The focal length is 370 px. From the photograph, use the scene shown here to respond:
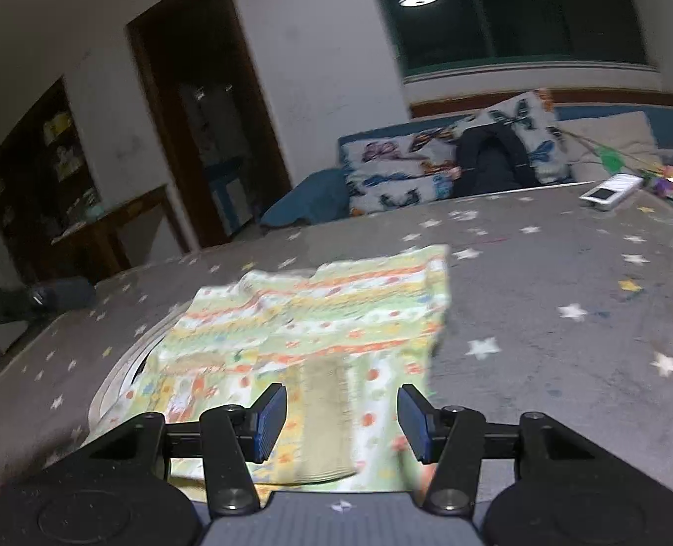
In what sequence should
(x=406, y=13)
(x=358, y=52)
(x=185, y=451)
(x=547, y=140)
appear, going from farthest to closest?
(x=406, y=13) > (x=358, y=52) > (x=547, y=140) > (x=185, y=451)

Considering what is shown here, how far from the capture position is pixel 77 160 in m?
2.738

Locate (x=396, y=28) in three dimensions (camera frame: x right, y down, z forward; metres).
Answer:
(0.416, -1.782, 2.209)

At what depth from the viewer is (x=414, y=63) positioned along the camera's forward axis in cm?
229.9

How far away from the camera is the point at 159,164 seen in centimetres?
239.6

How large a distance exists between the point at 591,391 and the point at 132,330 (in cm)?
52.7

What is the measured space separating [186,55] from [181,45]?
0.137 metres

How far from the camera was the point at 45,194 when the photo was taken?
2.879 m

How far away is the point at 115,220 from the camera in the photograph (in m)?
1.972

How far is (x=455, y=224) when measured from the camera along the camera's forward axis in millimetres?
472

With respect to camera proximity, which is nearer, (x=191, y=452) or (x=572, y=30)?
(x=191, y=452)

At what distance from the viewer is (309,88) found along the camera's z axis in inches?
76.46

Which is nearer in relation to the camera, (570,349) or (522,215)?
(570,349)

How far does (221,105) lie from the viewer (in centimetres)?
391.6

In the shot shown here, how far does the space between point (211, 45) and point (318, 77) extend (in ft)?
3.757

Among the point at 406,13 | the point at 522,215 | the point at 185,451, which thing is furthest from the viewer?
the point at 406,13

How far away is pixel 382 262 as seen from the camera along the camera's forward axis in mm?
388

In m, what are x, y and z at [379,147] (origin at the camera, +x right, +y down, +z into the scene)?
(0.214, -0.639, 1.791)

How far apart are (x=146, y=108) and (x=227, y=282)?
2423mm

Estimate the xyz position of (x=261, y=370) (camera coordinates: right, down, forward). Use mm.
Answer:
(-58, 75, 272)

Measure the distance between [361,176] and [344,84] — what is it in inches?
23.53

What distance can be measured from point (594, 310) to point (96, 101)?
128.27 inches

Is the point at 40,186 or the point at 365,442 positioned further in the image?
the point at 40,186
